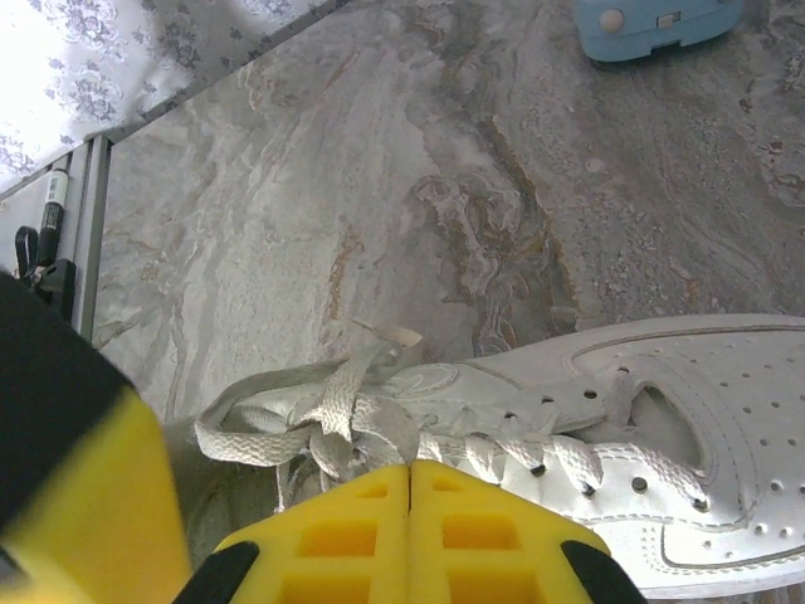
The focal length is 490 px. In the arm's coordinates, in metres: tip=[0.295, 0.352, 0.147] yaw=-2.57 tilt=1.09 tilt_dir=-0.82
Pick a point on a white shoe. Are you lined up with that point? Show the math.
White shoe: pixel (655, 430)
Spot straight below the gripper: (517, 570)
Error right in the picture ≈ 0.053 m
Error up in the picture ≈ 0.024 m
Picture right, in the arm's axes = (cos(yaw), sin(yaw)) = (cos(-2.57), sin(-2.57)) = (-0.841, -0.541)
Picture up, in the arm's axes = (-sin(yaw), cos(yaw)) = (0.541, -0.841)
Move = error right × picture right + error up × picture up = 0.053 × (-0.841, -0.541) + 0.024 × (0.541, -0.841) = (-0.032, -0.049) m
Target = tip + move = (0.295, 0.352) + (-0.032, -0.049) = (0.263, 0.303) m
Distance to move = √((-0.032)² + (-0.049)²) = 0.059 m
Lined up (within 0.02 m)? 0.059 ≥ 0.02, so no
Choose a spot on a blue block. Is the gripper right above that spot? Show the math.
Blue block: pixel (655, 24)
Spot straight below the gripper: (517, 570)
Error right in the picture ≈ 0.123 m
Error up in the picture ≈ 0.261 m
Picture right, in the arm's axes = (cos(yaw), sin(yaw)) = (cos(-2.57), sin(-2.57)) = (-0.841, -0.541)
Picture up, in the arm's axes = (-sin(yaw), cos(yaw)) = (0.541, -0.841)
Move = error right × picture right + error up × picture up = 0.123 × (-0.841, -0.541) + 0.261 × (0.541, -0.841) = (0.038, -0.286) m
Target = tip + move = (0.295, 0.352) + (0.038, -0.286) = (0.333, 0.066) m
Distance to move = √(0.038² + (-0.286)²) = 0.289 m
Lined up (within 0.02 m)? 0.289 ≥ 0.02, so no
